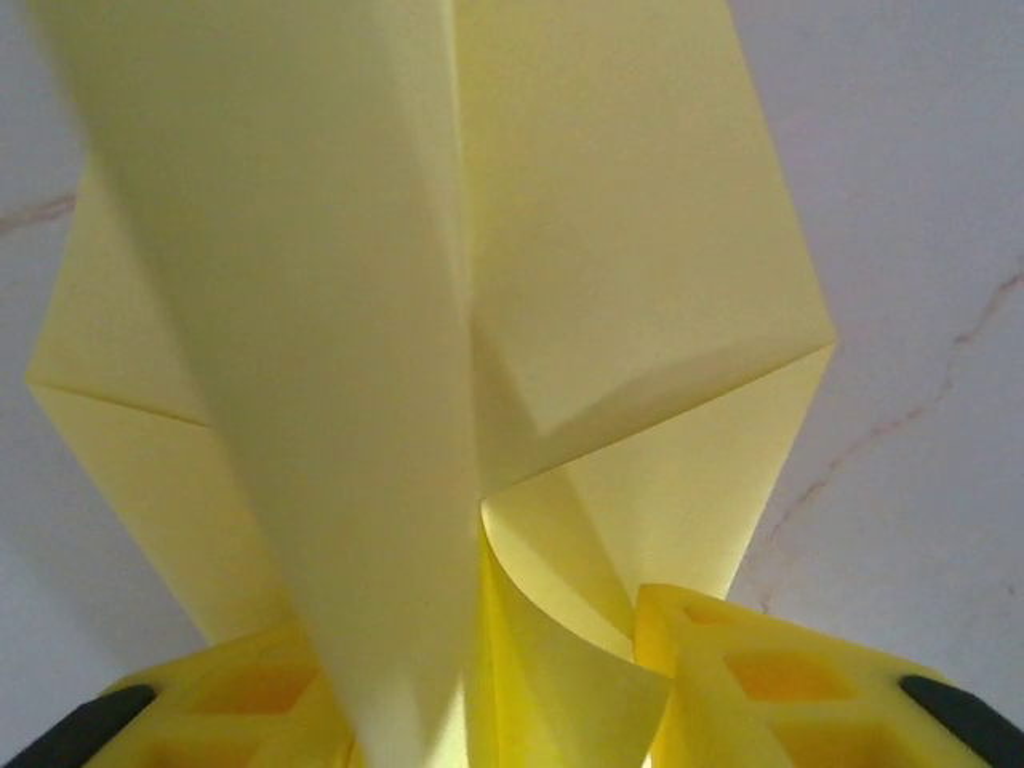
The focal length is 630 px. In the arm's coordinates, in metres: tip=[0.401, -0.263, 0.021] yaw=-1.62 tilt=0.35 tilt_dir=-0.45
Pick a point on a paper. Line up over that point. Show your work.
Paper: at (468, 252)
Where the gripper would land: (523, 617)
Offset right in the image ≈ -0.008 m
Offset up in the image ≈ 0.054 m
Image right, in the arm's axes = (cos(yaw), sin(yaw)) = (cos(-1.62), sin(-1.62)) = (-0.049, -0.999)
Image up, in the arm's axes = (-sin(yaw), cos(yaw)) = (0.999, -0.049)
Move = offset right · image right + offset up · image up = -0.008 · (-0.049, -0.999) + 0.054 · (0.999, -0.049) = (0.054, 0.005) m
Target = tip + move = (0.401, -0.263) + (0.054, 0.005) = (0.455, -0.258) m
Length of the move = √(0.054² + 0.005²) = 0.054 m
Lined up to begin with (within 0.02 m)? 0.054 ≥ 0.02, so no
